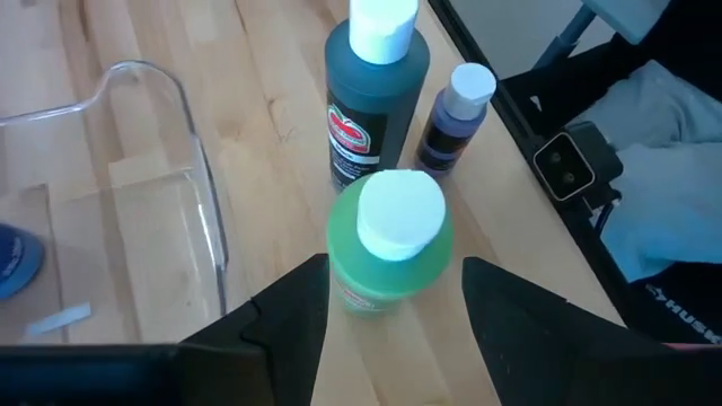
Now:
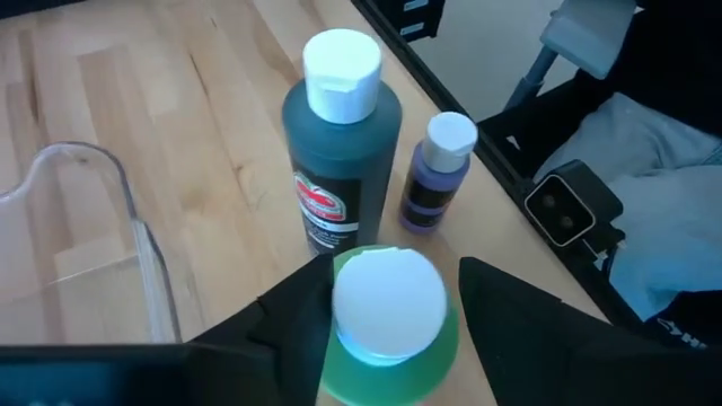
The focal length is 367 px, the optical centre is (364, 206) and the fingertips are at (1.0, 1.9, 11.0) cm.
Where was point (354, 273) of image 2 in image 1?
[375, 189]
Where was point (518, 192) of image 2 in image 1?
[529, 147]
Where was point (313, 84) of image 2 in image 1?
[355, 24]
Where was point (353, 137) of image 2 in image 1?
[385, 76]
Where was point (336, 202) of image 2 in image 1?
[363, 135]
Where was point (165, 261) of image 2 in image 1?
[212, 176]
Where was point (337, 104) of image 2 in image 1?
[375, 45]
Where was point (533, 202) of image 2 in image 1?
[541, 157]
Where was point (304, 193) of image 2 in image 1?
[335, 124]
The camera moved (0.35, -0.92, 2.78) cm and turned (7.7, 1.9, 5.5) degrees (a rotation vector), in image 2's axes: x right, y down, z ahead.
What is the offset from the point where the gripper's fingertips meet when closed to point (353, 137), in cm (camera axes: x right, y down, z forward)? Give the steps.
Same point in image 1: (385, 76)
Lens distortion: small
Corrected for the turn = (385, 76) rotated by (-7.7, -1.9, -5.5) degrees = (362, 129)
Shift in x = 362 − 353 = 9 px, too small to triangulate
Depth by eye ≈ 13.9 cm
Right of the camera = (x − centre x) × depth ÷ focal length = (353 − 364) × 13.9 ÷ 367 = -0.4 cm
Down from the camera = (y − centre y) × depth ÷ focal length = (137 − 206) × 13.9 ÷ 367 = -2.6 cm
From the fingertips = (right, down, depth) − fingertips = (-0.4, -2.6, 13.9) − (1.0, 1.9, 11.0) = (-1.4, -4.5, 2.9) cm
Between the fingers? no
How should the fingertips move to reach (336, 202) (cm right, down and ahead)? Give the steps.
Same point in image 1: (363, 135)
Lens distortion: small
Corrected for the turn = (363, 135) rotated by (-7.7, -1.9, -5.5) degrees = (347, 186)
Shift in y = 186 − 202 = -16 px
Pixels from centre = 186 − 206 = -20 px
Depth = (focal length × move down − pixels from centre × move ahead) ÷ shift = (367 × (-0.92) − (-20) × 2.78) ÷ (-16) = (-337.64 − (-55.6)) ÷ (-16) = -282.04 ÷ (-16) = 17.6 cm
Right of the camera = (x − centre x) × depth ÷ focal length = (336 − 364) × 17.6 ÷ 367 = -1.3 cm
Down from the camera = (y − centre y) × depth ÷ focal length = (202 − 206) × 17.6 ÷ 367 = -0.2 cm
From the fingertips = (right, down, depth) − fingertips = (-1.3, -0.2, 17.6) − (1.0, 1.9, 11.0) = (-2.3, -2.1, 6.6) cm
Between the fingers? no
